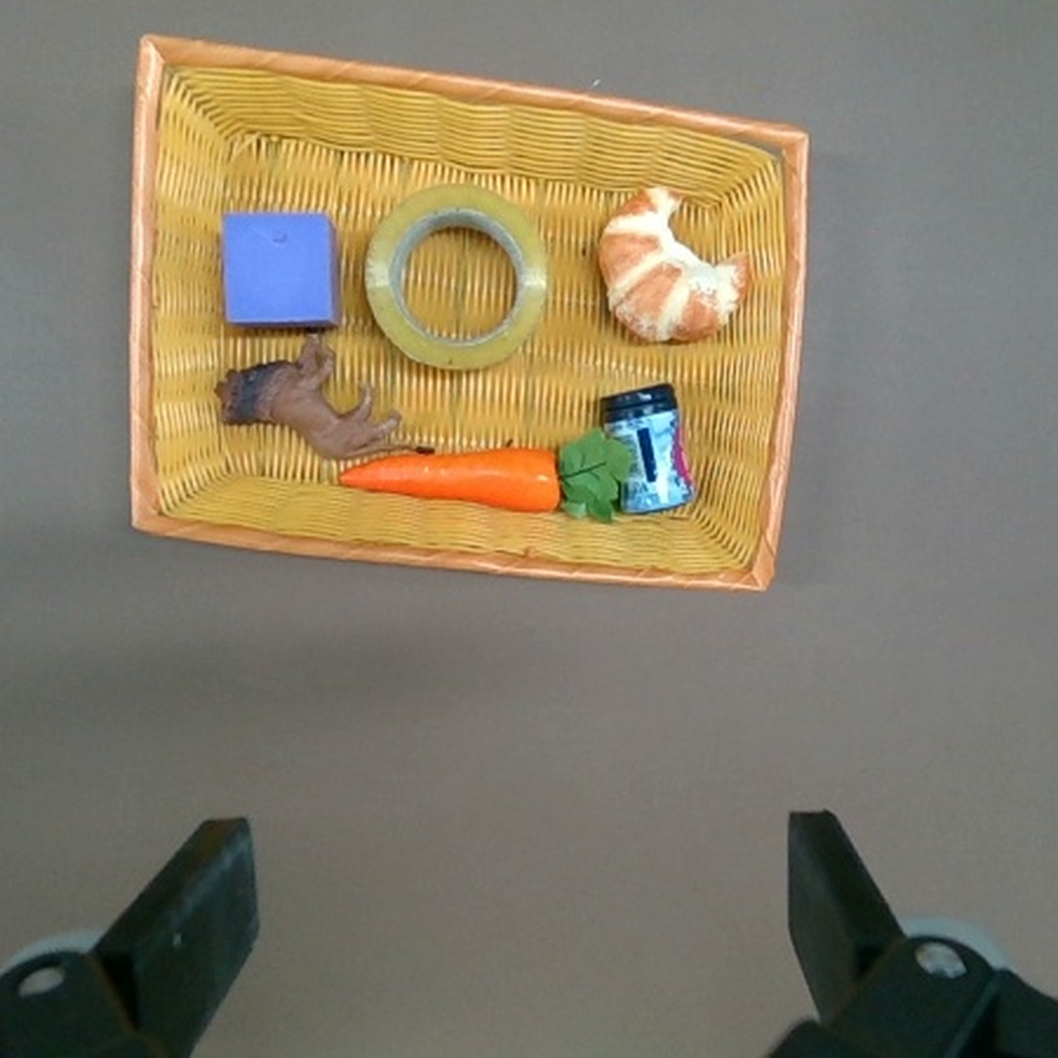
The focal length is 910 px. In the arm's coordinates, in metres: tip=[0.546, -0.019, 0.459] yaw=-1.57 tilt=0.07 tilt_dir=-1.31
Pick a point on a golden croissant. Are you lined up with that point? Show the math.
Golden croissant: at (668, 295)
Going straight down, the gripper lands at: (514, 527)
Offset right in the image ~ 0.098 m
Offset up in the image ~ 0.145 m
Image right, in the arm's axes = (cos(yaw), sin(yaw)) = (cos(-1.57), sin(-1.57)) = (0.001, -1.000)
Image up, in the arm's axes = (-sin(yaw), cos(yaw)) = (1.000, 0.001)
Move = offset right * image right + offset up * image up = 0.098 * (0.001, -1.000) + 0.145 * (1.000, 0.001) = (0.145, -0.098) m
New position = tip + move = (0.546, -0.019) + (0.145, -0.098) = (0.691, -0.117) m
Length of the move = sqrt(0.145**2 + (-0.098)**2) = 0.175 m
Lined up (within 0.02 m)? 0.175 >= 0.02, so no
